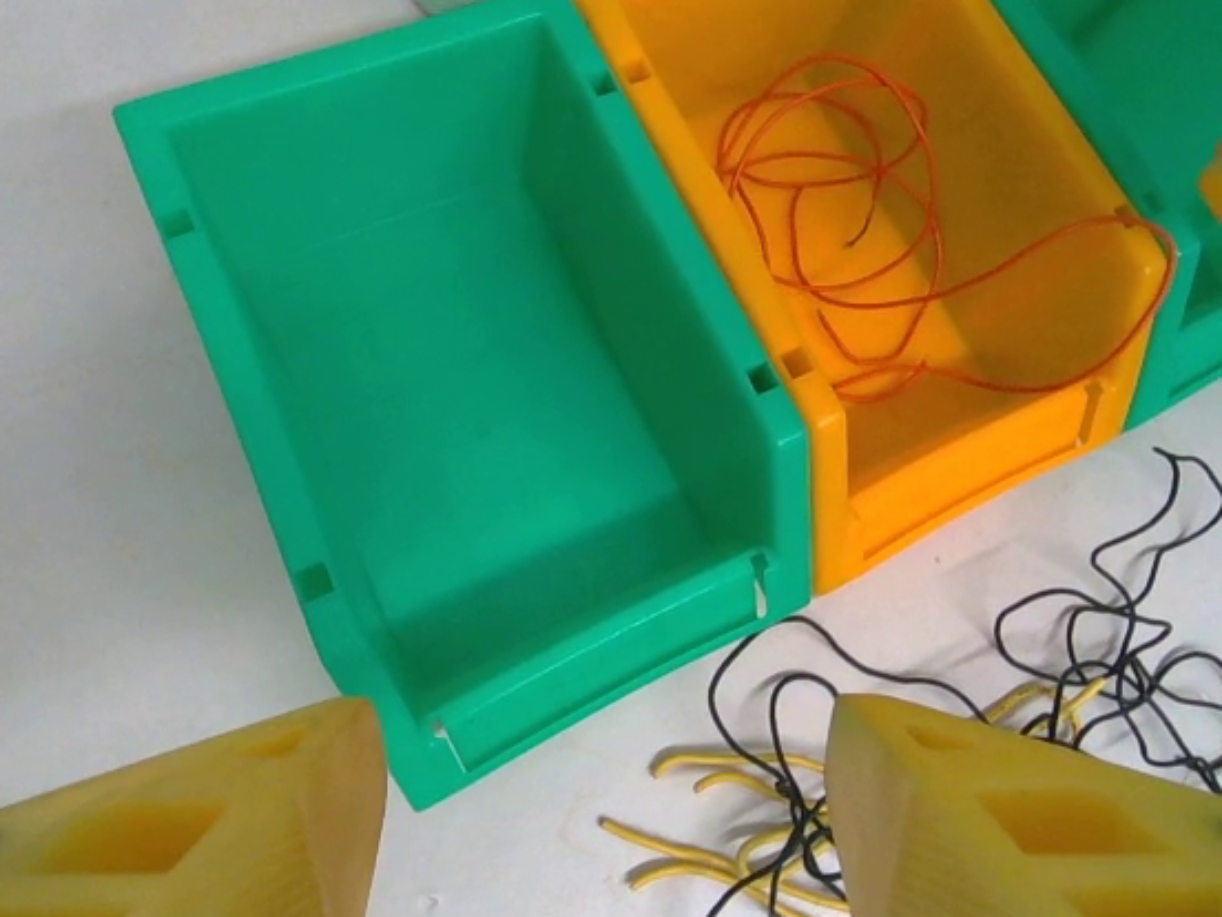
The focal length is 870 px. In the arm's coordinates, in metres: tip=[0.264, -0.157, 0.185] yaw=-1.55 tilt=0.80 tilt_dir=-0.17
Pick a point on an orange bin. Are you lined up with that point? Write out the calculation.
Orange bin: at (700, 25)
Going straight down, the gripper lands at: (508, 728)
Error right in the picture ≈ 0.053 m
Error up in the picture ≈ 0.202 m
Picture right, in the arm's axes = (cos(yaw), sin(yaw)) = (cos(-1.55), sin(-1.55)) = (0.021, -1.000)
Picture up, in the arm's axes = (-sin(yaw), cos(yaw)) = (1.000, 0.021)
Move = error right × picture right + error up × picture up = 0.053 × (0.021, -1.000) + 0.202 × (1.000, 0.021) = (0.203, -0.049) m
New position = tip + move = (0.264, -0.157) + (0.203, -0.049) = (0.467, -0.206) m
Length of the move = √(0.203² + (-0.049)²) = 0.209 m
Lined up (within 0.02 m)? 0.209 ≥ 0.02, so no
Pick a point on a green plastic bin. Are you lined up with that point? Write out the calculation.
Green plastic bin: at (523, 430)
Going straight down, the gripper lands at: (508, 728)
Error right in the picture ≈ 0.006 m
Error up in the picture ≈ 0.088 m
Picture right, in the arm's axes = (cos(yaw), sin(yaw)) = (cos(-1.55), sin(-1.55)) = (0.021, -1.000)
Picture up, in the arm's axes = (-sin(yaw), cos(yaw)) = (1.000, 0.021)
Move = error right × picture right + error up × picture up = 0.006 × (0.021, -1.000) + 0.088 × (1.000, 0.021) = (0.088, -0.004) m
New position = tip + move = (0.264, -0.157) + (0.088, -0.004) = (0.352, -0.161) m
Length of the move = √(0.088² + (-0.004)²) = 0.088 m
Lined up (within 0.02 m)? 0.088 ≥ 0.02, so no
